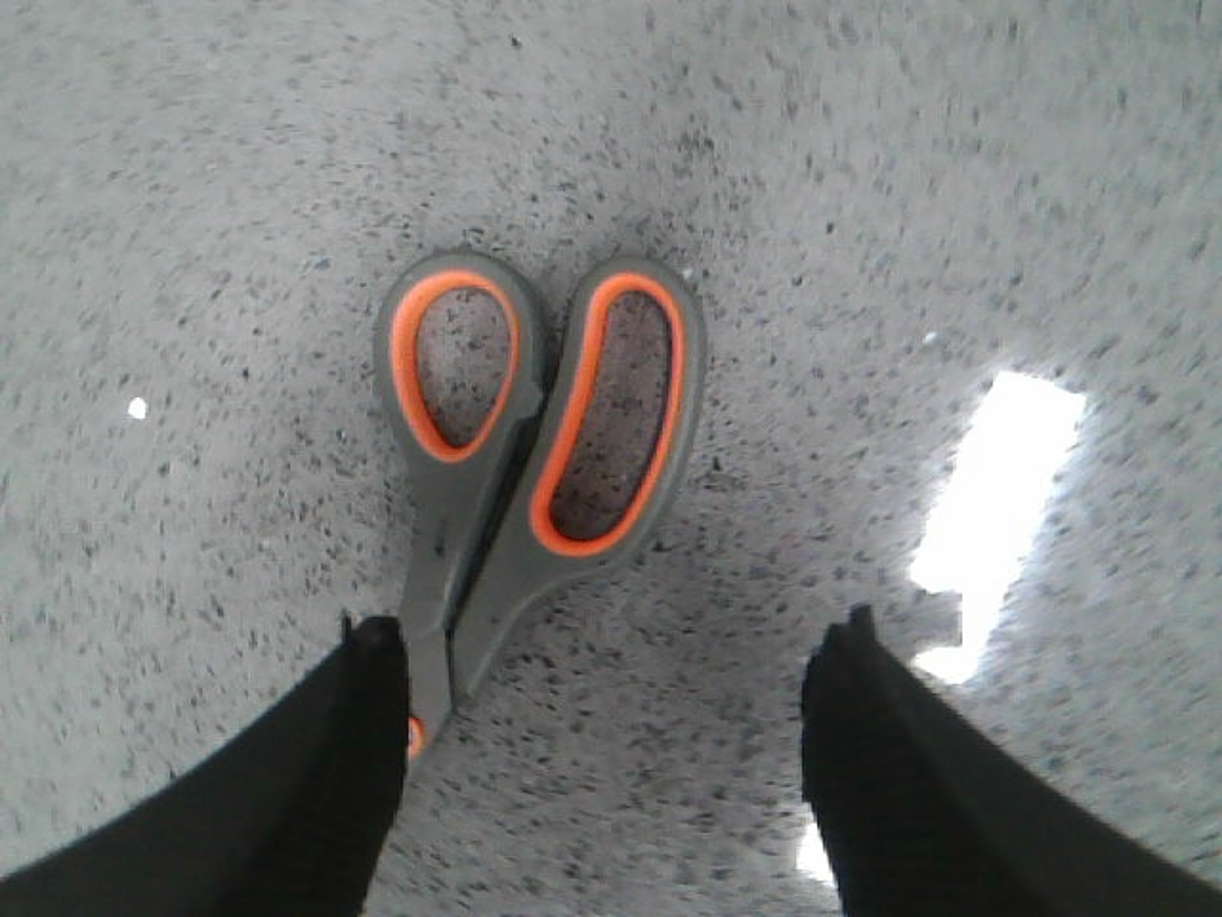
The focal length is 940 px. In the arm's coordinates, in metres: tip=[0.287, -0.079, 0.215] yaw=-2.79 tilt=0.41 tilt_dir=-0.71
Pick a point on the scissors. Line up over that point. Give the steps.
Scissors: pixel (489, 549)
Where the gripper would land: (688, 565)
Offset right in the picture ≈ -0.045 m
Offset up in the picture ≈ 0.003 m
Picture right, in the arm's axes = (cos(yaw), sin(yaw)) = (cos(-2.79), sin(-2.79)) = (-0.939, -0.344)
Picture up, in the arm's axes = (-sin(yaw), cos(yaw)) = (0.344, -0.939)
Move = offset right · picture right + offset up · picture up = -0.045 · (-0.939, -0.344) + 0.003 · (0.344, -0.939) = (0.043, 0.013) m
Target = tip + move = (0.287, -0.079) + (0.043, 0.013) = (0.330, -0.066) m
Distance to move = √(0.043² + 0.013²) = 0.045 m
Lined up before moving (within 0.02 m)? 0.045 ≥ 0.02, so no
